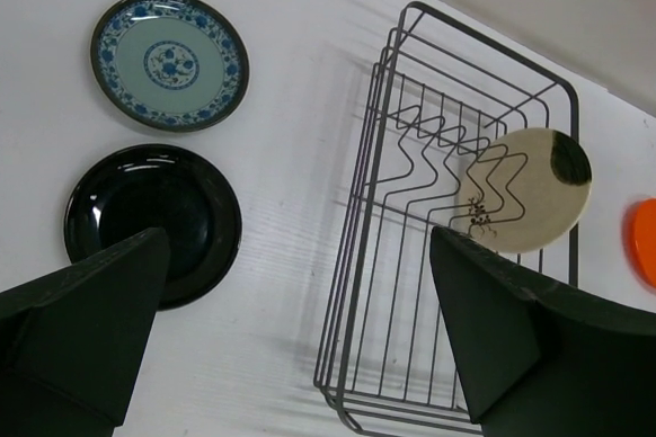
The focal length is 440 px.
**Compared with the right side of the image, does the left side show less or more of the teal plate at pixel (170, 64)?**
More.

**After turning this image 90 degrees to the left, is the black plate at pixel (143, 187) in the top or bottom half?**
Bottom.

